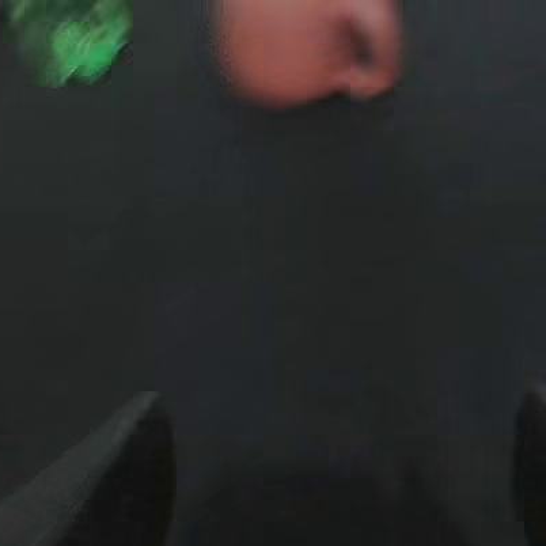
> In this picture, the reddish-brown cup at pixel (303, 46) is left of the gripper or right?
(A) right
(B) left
(B)
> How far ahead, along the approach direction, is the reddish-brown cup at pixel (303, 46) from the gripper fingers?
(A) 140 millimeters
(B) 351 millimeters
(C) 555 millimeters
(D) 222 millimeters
(D)
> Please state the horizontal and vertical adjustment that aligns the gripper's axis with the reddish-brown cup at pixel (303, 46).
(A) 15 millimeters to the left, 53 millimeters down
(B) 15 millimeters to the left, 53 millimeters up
(B)
